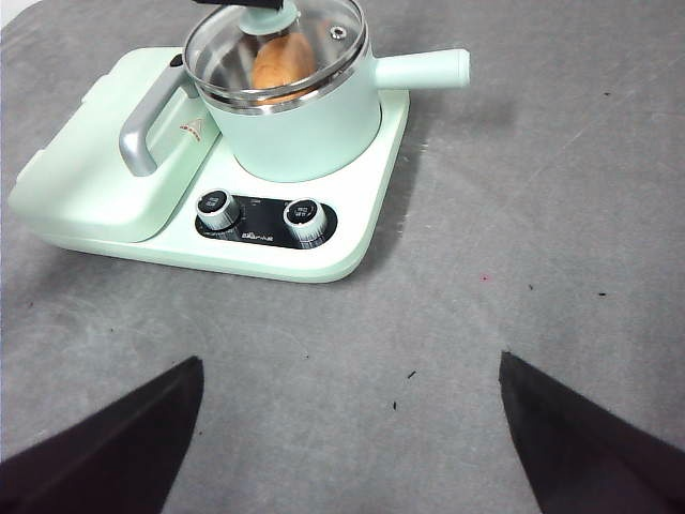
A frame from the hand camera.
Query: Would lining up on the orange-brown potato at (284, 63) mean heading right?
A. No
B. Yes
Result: A
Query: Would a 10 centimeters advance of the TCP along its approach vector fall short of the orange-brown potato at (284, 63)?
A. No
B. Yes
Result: B
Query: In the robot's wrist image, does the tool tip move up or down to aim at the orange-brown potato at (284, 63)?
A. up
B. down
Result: A
